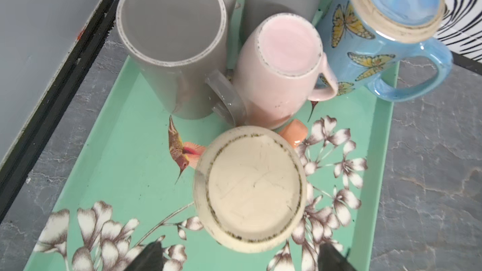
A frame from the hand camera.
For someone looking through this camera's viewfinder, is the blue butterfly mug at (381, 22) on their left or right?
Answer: right
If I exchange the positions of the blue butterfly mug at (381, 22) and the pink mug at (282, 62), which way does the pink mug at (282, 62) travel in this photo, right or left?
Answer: right
